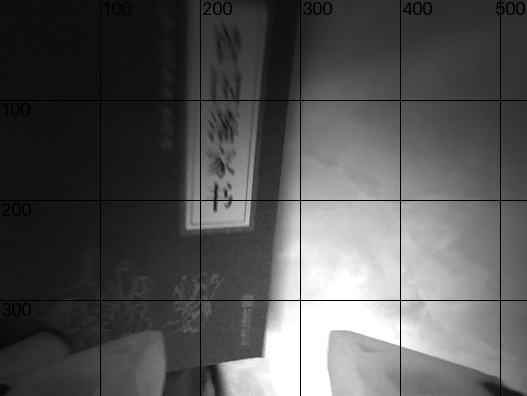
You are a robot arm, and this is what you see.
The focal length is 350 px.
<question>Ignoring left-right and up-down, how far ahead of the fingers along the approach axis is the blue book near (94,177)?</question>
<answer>approx. 5.9 cm</answer>
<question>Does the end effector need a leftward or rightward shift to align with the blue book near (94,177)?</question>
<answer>left</answer>
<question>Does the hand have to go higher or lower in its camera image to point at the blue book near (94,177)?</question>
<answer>up</answer>
